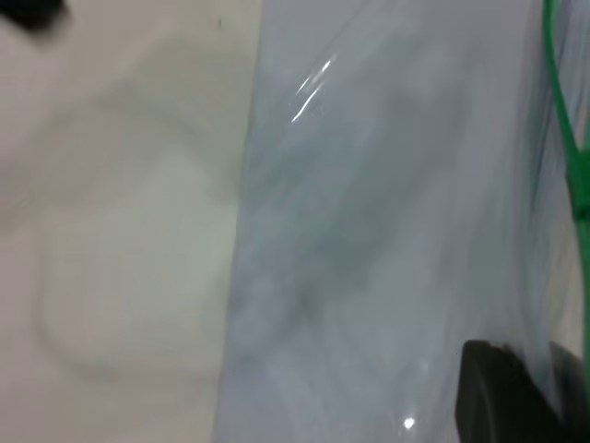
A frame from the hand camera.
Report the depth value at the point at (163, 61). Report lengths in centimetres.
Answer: 35.0
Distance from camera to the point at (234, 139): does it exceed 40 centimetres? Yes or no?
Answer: no
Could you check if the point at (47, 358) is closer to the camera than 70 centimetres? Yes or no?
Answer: yes
